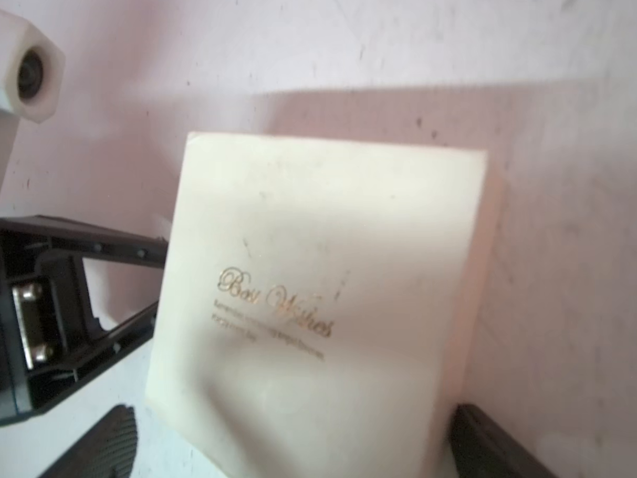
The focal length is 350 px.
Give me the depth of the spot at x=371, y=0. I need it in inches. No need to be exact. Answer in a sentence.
The spot at x=371, y=0 is at a depth of 5 in.
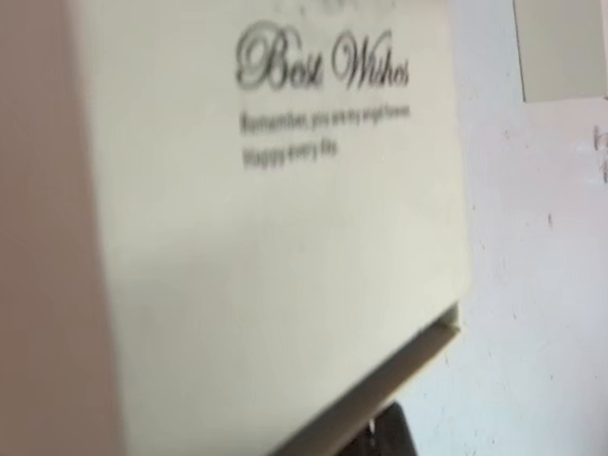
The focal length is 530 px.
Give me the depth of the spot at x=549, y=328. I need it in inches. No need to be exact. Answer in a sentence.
The spot at x=549, y=328 is at a depth of 10 in.
